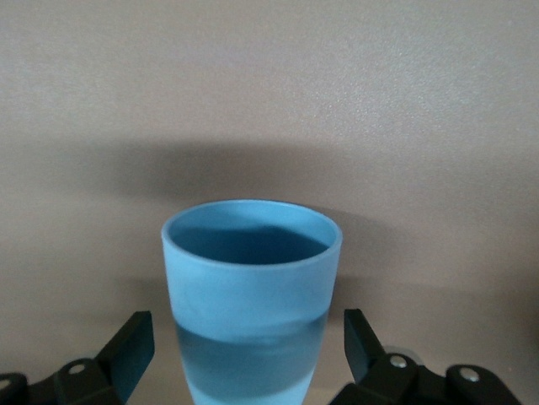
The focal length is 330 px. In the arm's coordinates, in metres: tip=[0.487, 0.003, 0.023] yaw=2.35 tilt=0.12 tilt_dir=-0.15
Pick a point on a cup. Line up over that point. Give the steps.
Cup: pixel (248, 331)
Where the gripper would land: (250, 322)
Gap right in the picture ≈ 0.006 m
Gap up in the picture ≈ 0.021 m, ignoring height (the point only appears below the landing spot because of the viewpoint)
Picture right, in the arm's axes = (cos(yaw), sin(yaw)) = (cos(2.35), sin(2.35)) = (-0.703, 0.711)
Picture up, in the arm's axes = (-sin(yaw), cos(yaw)) = (-0.711, -0.703)
Move = gap right · picture right + gap up · picture up = 0.006 · (-0.703, 0.711) + 0.021 · (-0.711, -0.703) = (-0.019, -0.010) m
Goal = tip + move = (0.487, 0.003) + (-0.019, -0.010) = (0.468, -0.007) m
Distance to move = √((-0.019)² + (-0.010)²) = 0.021 m
Already lined up (within 0.02 m)? 0.021 ≥ 0.02, so no
